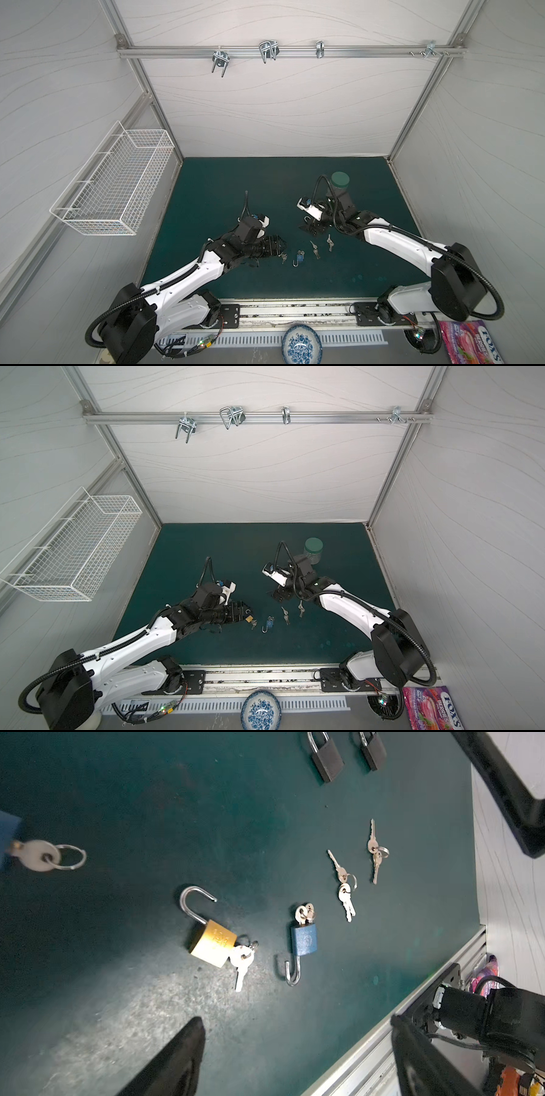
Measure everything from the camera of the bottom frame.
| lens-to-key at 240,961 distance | 7 inches |
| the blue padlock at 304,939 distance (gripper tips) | 5 inches |
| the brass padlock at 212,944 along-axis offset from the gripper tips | 3 inches |
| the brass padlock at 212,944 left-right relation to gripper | left |
